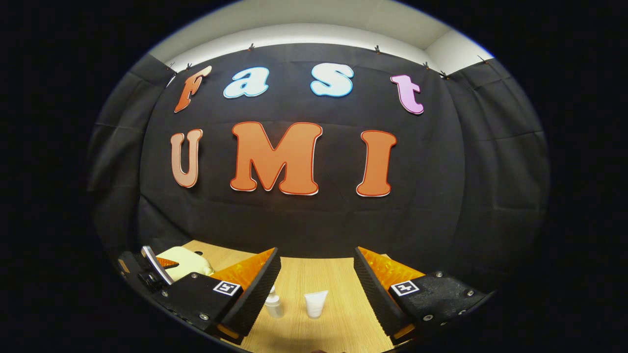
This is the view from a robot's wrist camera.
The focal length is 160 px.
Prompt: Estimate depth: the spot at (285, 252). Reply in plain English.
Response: The spot at (285, 252) lies at roughly 68.3 centimetres from the camera.

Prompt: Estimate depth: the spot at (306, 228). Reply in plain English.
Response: The spot at (306, 228) lies at roughly 65.9 centimetres from the camera.

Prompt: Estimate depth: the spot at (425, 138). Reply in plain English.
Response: The spot at (425, 138) lies at roughly 60.9 centimetres from the camera.

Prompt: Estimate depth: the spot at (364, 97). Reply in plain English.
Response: The spot at (364, 97) lies at roughly 57.0 centimetres from the camera.

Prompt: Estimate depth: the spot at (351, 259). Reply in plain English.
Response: The spot at (351, 259) lies at roughly 68.7 centimetres from the camera.

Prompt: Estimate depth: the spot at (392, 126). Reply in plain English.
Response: The spot at (392, 126) lies at roughly 59.5 centimetres from the camera.

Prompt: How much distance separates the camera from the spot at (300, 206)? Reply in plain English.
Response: The spot at (300, 206) sits 63.9 centimetres from the camera.

